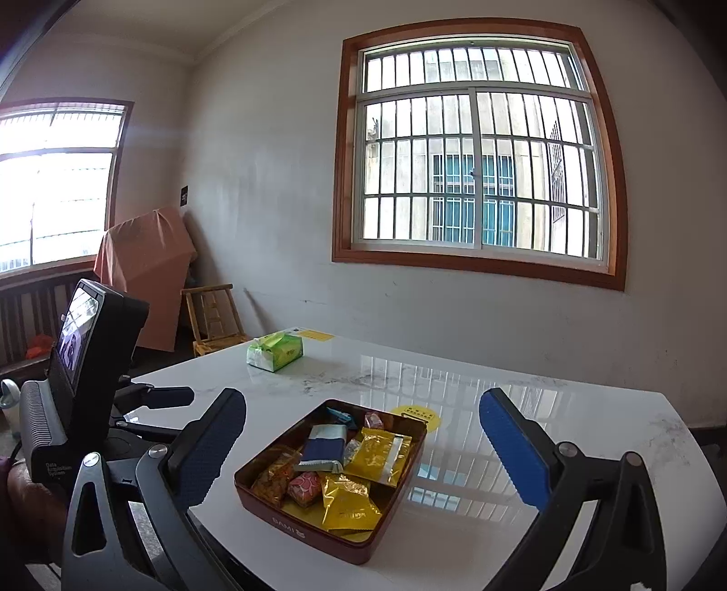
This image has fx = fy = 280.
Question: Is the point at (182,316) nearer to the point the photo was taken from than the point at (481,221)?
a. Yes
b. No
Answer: b

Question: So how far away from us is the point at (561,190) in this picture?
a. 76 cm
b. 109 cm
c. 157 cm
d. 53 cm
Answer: b

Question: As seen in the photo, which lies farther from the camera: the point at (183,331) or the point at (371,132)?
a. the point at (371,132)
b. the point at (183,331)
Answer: b

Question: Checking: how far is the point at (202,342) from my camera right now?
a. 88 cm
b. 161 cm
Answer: b

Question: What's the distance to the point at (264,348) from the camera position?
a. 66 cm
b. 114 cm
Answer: a

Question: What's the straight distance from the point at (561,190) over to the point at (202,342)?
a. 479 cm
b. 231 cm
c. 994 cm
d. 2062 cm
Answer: b

